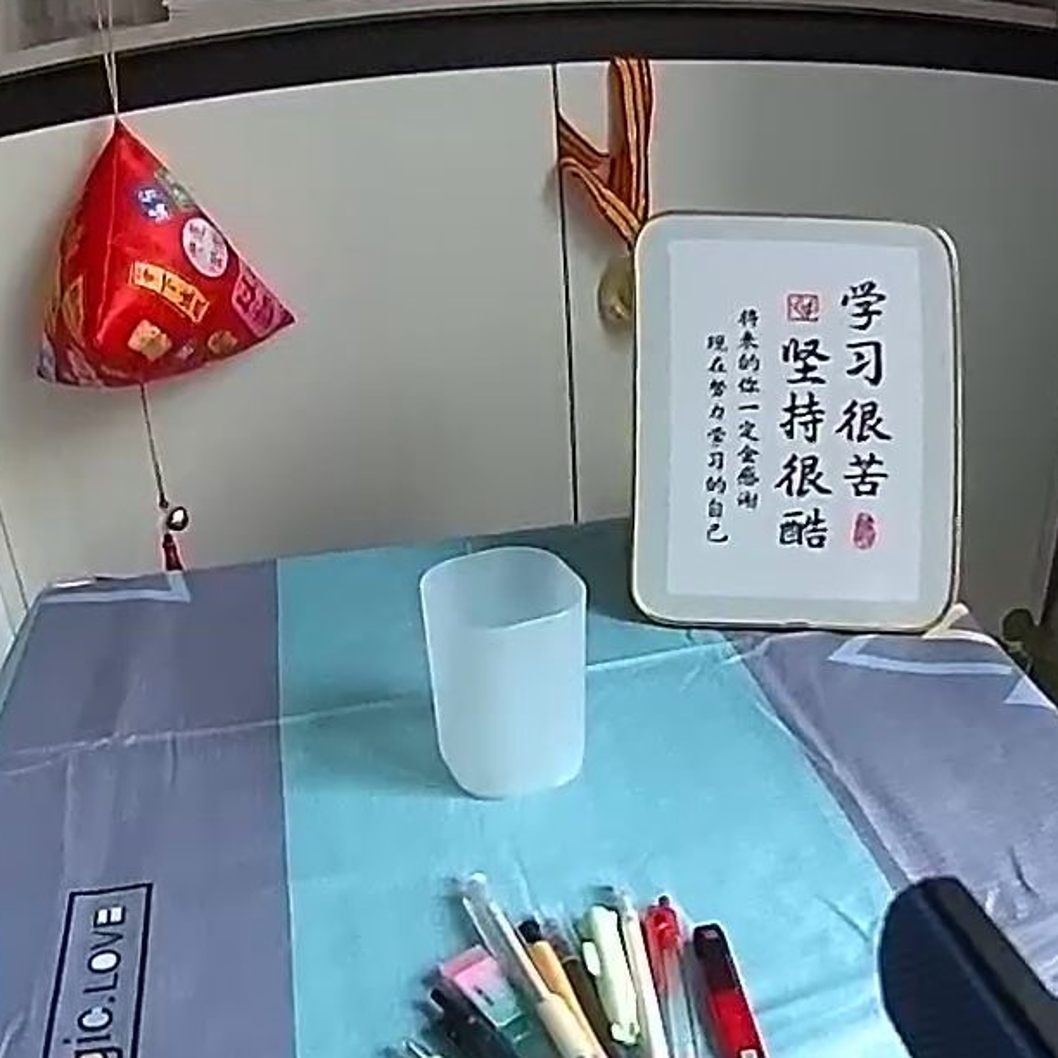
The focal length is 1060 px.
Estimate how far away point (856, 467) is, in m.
0.576
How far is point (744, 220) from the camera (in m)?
0.579
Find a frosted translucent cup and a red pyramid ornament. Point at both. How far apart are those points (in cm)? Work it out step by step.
Frosted translucent cup: pixel (526, 661), depth ≈ 45.1 cm
Red pyramid ornament: pixel (151, 294), depth ≈ 69.2 cm
Offset in the image plane ≈ 33.3 cm
Depth offset = 69.2 - 45.1 = 24.1 cm
Straight-line distance = √(offset in the image plane² + depth offset²) = √(33.3² + 24.1²) = 41.1 cm
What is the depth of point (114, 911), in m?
0.435
